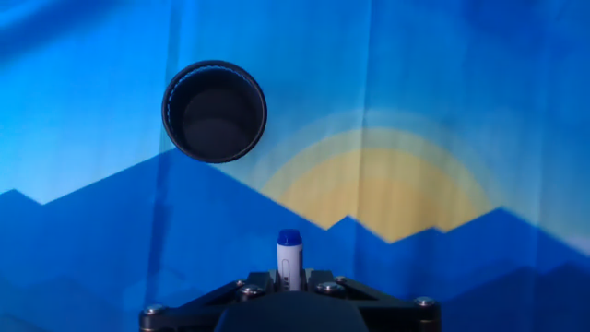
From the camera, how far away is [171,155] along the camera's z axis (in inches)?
14.88

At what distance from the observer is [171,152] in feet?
1.24
